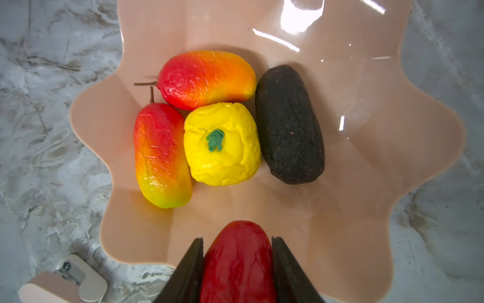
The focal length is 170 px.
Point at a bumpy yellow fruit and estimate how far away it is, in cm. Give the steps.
Position in the image: (220, 139)
Edge pixels: (214, 104), (229, 184)
Apparent span = sqrt((229 - 214)**2 + (184 - 104)**2) = 81 px
Real span ~ 5.7 cm
Depth = focal length * real span / apparent span = 170 * 5.7 / 81 = 12.0 cm
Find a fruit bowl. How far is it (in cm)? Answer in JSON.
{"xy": [394, 136], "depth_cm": 11.7}
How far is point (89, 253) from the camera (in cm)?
20.1
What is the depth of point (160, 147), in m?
0.126
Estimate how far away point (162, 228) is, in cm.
14.4
